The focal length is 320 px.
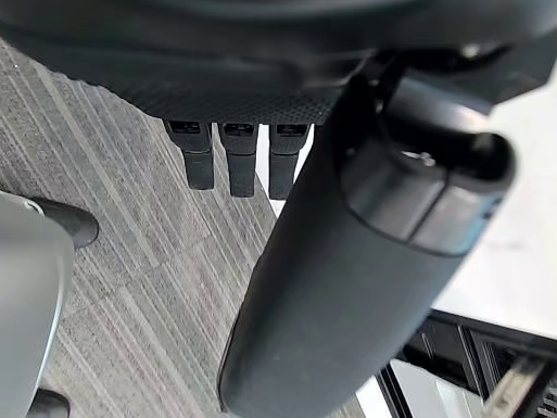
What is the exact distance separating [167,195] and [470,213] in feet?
1.88

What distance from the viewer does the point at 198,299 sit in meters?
0.59

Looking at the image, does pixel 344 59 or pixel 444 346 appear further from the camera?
pixel 444 346

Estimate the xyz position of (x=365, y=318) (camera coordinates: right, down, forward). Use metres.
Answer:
(0.014, 0.018, 0.052)

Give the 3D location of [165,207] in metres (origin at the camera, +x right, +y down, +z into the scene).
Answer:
(-0.199, -0.002, 0.570)

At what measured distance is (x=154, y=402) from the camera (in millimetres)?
552

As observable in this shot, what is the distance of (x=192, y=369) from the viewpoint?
586mm

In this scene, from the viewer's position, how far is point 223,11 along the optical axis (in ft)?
0.14

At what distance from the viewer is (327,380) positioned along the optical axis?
0.200ft

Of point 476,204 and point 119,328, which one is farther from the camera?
point 119,328

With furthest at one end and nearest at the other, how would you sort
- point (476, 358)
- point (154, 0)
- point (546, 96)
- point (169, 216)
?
point (169, 216)
point (476, 358)
point (546, 96)
point (154, 0)

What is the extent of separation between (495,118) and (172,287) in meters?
0.52

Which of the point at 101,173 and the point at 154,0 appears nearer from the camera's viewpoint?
the point at 154,0

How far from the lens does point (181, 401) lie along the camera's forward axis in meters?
0.57

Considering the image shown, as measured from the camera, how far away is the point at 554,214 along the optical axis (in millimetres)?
291

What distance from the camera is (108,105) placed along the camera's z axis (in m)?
0.53

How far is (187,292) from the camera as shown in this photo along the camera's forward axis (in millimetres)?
585

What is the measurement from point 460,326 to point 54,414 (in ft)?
1.99

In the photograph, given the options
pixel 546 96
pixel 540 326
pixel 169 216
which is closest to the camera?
pixel 546 96

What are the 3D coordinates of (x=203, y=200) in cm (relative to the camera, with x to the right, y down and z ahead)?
(-13.9, -1.7, 60.4)

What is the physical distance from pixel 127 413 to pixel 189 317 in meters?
0.18

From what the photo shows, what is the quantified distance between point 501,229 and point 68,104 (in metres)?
0.61

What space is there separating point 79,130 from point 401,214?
584 millimetres
